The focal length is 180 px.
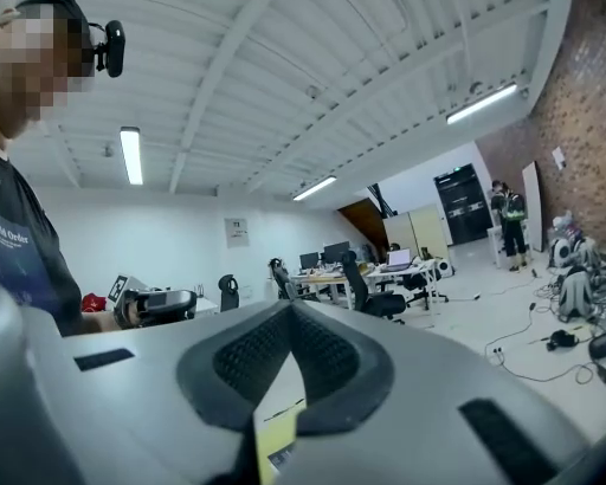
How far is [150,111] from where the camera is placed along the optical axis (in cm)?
123.8

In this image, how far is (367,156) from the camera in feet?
10.76

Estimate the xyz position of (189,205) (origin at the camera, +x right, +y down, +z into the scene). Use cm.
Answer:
(-217.8, -67.4, 301.5)

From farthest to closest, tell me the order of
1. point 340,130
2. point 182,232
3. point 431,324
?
point 182,232, point 340,130, point 431,324

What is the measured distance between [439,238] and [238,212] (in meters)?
5.41

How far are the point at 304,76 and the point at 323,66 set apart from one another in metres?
0.22

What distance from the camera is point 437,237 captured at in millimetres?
4588

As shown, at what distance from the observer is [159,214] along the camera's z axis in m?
2.62

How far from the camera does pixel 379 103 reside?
189.7cm

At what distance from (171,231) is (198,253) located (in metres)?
0.64

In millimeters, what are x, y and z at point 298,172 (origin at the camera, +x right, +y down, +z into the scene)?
(-78, -1509, 3643)

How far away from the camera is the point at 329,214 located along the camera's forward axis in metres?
5.65

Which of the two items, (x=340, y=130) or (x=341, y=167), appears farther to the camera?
(x=341, y=167)

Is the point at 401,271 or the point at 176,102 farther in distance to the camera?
the point at 401,271

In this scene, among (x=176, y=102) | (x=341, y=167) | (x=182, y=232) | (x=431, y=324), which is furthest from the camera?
(x=341, y=167)

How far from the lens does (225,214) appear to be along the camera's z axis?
11.114 ft

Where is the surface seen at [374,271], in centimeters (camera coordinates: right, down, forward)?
(102.1, 42.7, 250.8)

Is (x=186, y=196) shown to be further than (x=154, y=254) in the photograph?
Yes

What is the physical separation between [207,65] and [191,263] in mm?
2949

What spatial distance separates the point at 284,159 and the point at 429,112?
2547 mm

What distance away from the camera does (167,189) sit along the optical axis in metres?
2.76

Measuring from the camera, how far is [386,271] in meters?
2.31

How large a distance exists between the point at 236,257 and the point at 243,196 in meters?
1.34
